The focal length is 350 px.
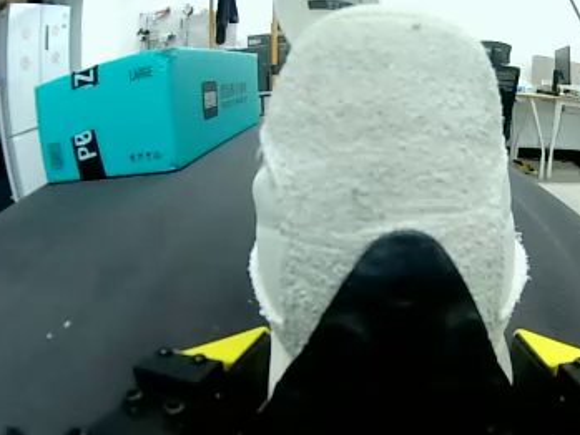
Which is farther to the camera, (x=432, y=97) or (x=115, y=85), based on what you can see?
(x=115, y=85)

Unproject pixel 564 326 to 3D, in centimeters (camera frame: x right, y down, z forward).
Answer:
(11.8, 5.1, 11.5)

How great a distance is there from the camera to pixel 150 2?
3.088 meters

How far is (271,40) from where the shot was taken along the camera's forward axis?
2511mm

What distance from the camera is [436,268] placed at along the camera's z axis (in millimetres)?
60

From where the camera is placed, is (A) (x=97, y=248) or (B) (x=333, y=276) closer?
(B) (x=333, y=276)

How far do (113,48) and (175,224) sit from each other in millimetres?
4072

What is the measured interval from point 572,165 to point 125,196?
3.816 metres

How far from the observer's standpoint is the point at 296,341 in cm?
7.8

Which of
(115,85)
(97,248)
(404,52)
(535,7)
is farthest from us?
(535,7)

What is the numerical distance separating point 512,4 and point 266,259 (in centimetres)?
364.6

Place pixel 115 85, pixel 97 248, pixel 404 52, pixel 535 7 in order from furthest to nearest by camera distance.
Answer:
pixel 535 7
pixel 115 85
pixel 97 248
pixel 404 52

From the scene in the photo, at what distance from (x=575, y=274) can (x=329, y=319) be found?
16.8 centimetres

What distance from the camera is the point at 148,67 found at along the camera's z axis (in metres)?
0.386

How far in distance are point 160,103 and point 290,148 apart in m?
0.395

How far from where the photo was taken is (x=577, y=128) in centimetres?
260.8

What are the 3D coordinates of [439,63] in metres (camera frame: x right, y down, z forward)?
(0.026, -0.028, 0.055)

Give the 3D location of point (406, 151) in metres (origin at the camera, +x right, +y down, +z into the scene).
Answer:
(0.021, -0.012, 0.060)

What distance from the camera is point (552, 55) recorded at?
2462mm

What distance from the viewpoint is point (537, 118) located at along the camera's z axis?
8.182 feet

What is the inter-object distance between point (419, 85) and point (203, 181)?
34.6cm

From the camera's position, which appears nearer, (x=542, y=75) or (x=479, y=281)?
(x=479, y=281)

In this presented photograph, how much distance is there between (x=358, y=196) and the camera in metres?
0.065
